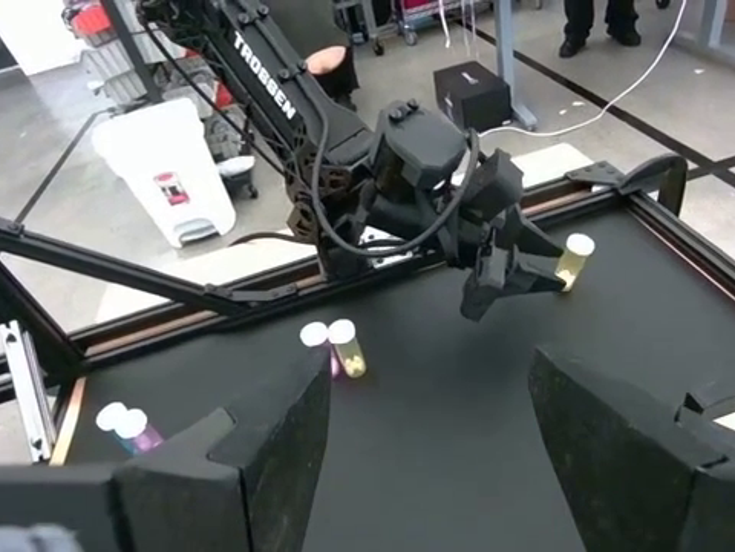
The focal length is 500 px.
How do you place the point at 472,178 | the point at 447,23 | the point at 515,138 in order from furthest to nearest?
the point at 447,23 → the point at 515,138 → the point at 472,178

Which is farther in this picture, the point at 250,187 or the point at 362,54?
the point at 362,54

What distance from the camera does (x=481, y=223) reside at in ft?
1.512

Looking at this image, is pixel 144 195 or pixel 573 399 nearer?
pixel 573 399

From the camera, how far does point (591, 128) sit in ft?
7.999

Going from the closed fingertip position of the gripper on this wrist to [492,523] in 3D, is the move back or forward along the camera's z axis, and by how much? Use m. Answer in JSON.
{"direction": "forward", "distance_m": 0.267}

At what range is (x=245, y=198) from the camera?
2.661m

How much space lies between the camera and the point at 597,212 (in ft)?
2.040

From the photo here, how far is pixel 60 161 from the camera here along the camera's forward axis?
142.81 inches

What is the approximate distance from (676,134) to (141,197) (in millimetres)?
2465

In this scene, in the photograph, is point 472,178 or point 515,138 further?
point 515,138

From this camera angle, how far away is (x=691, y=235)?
53.2cm

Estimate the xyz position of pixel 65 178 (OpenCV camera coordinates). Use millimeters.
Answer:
(-2018, -650, 3350)

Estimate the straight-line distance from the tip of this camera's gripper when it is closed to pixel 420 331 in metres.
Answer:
0.435

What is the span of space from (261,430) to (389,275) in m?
0.548

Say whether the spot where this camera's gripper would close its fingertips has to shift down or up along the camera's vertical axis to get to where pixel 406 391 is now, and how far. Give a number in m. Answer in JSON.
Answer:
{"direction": "down", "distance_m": 0.094}

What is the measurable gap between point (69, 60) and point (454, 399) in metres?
6.012

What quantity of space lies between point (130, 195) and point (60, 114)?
7.756 feet

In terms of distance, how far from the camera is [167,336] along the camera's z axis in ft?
1.998

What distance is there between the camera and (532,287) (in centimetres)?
47.4

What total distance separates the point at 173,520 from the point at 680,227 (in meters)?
0.627

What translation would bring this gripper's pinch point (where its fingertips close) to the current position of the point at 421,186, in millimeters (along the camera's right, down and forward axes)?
(31, -93, 300)

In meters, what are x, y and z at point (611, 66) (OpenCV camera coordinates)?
(1.464, -1.252, 2.911)

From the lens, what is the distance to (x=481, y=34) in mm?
3867

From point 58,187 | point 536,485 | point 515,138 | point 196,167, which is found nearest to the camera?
point 536,485

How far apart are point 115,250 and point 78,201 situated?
2.643ft

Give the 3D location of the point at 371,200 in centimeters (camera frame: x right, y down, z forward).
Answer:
(0.4, -7.1, 46.3)
